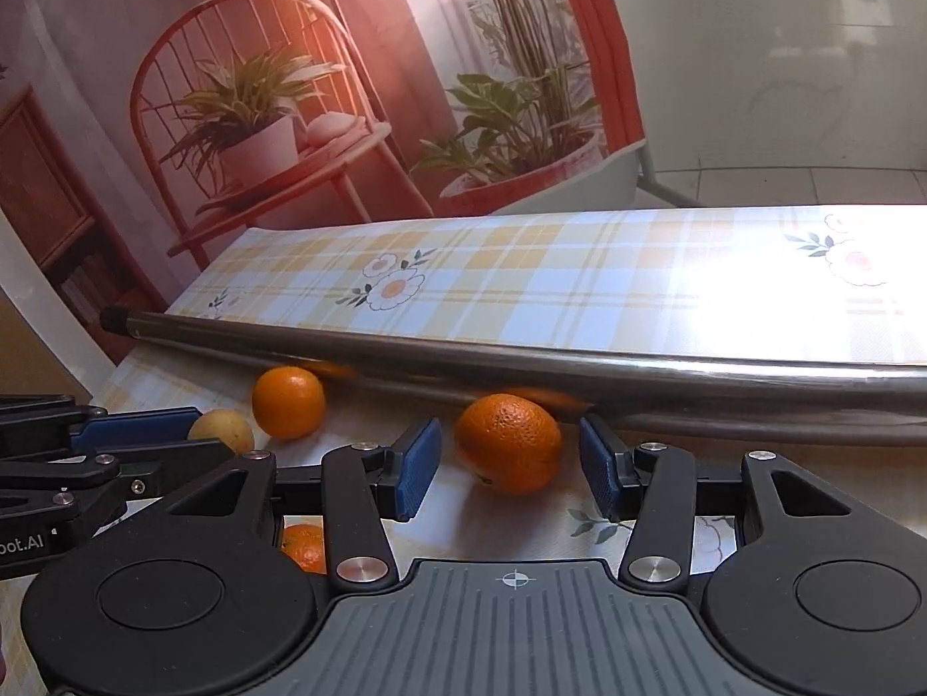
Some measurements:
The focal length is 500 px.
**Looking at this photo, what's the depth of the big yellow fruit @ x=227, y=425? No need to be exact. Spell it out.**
one hundred fifty-nine millimetres

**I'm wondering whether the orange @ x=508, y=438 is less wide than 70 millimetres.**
yep

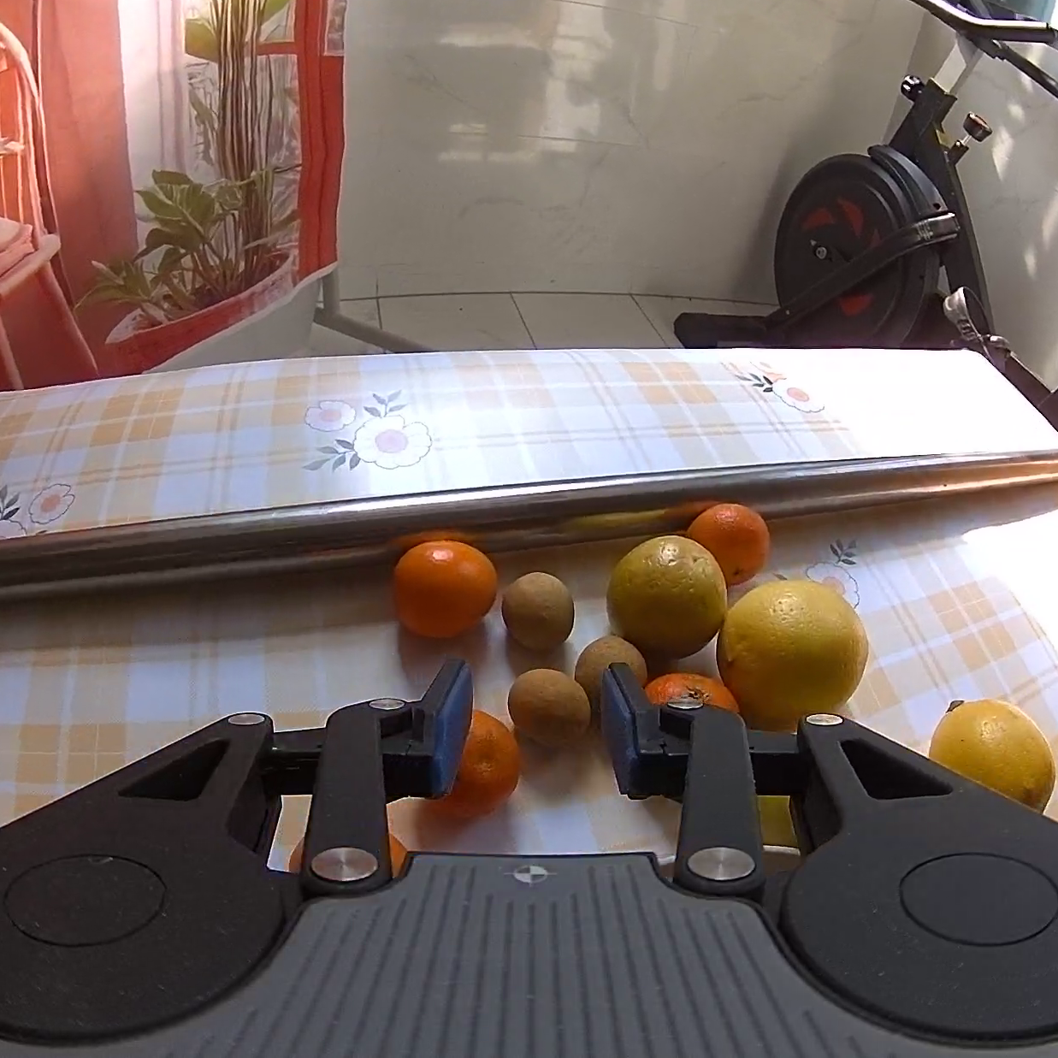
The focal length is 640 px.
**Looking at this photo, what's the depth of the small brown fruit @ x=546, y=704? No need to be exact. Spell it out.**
two hundred eight millimetres

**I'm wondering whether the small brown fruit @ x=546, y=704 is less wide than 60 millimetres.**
yep

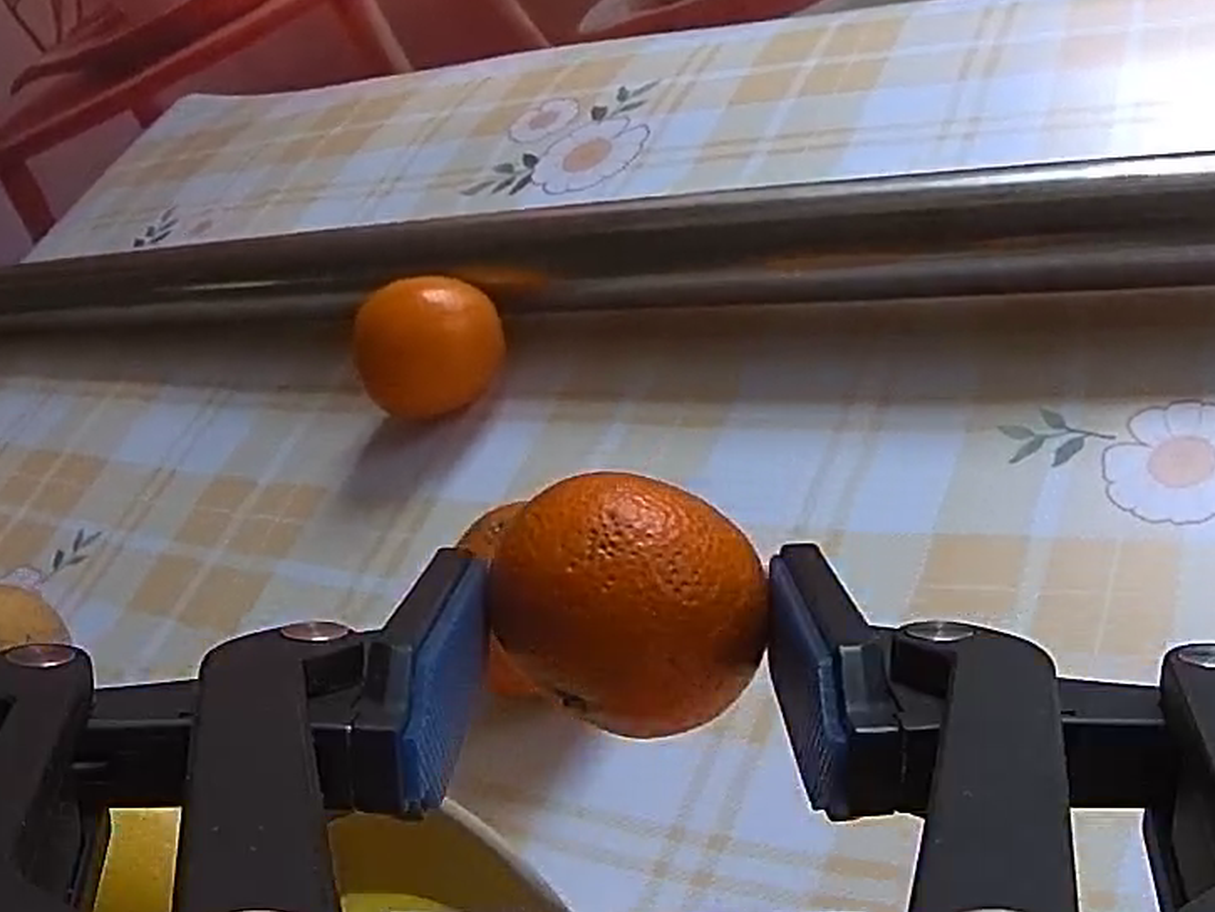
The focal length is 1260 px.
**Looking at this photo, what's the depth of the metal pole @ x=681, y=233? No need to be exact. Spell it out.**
two hundred ninety-six millimetres

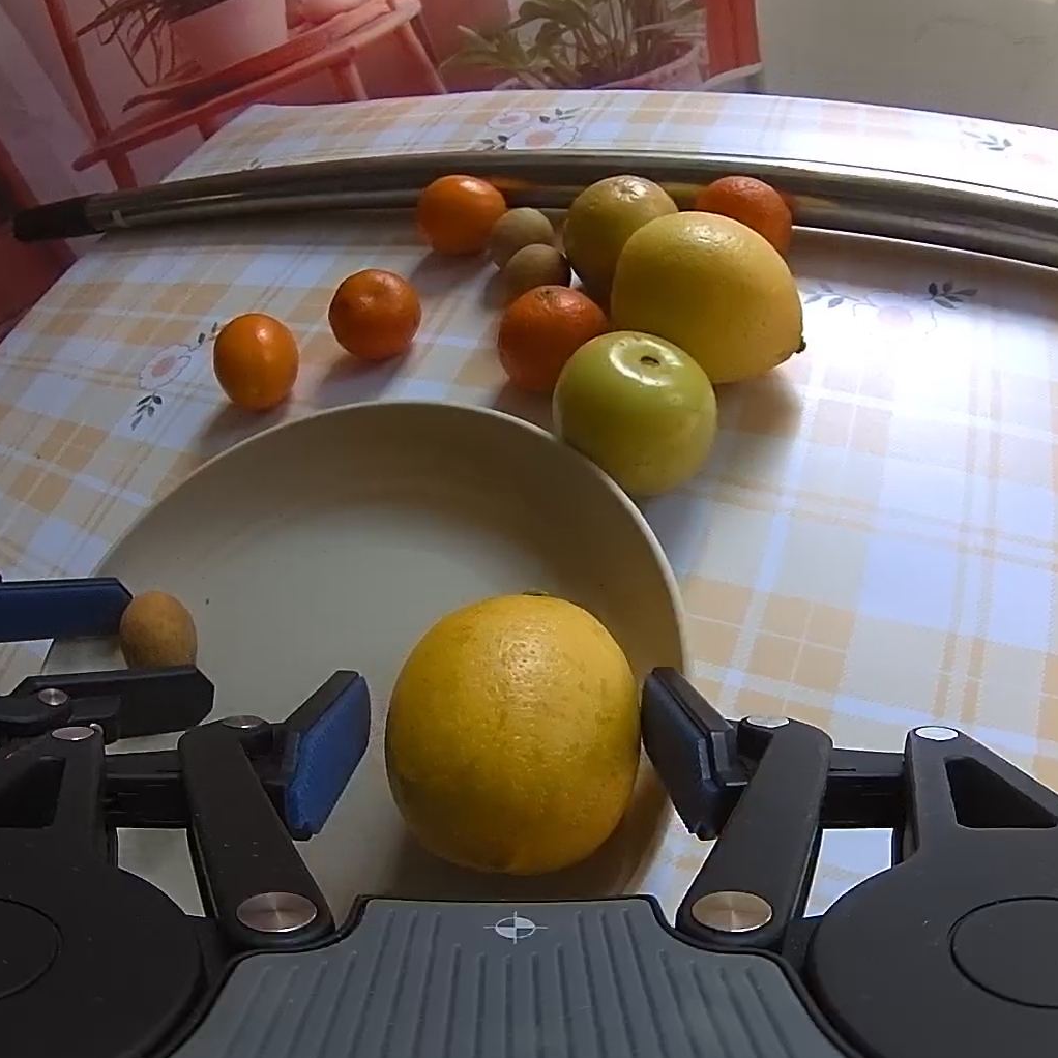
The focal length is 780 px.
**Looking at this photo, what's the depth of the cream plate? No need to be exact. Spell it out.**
two hundred forty-five millimetres

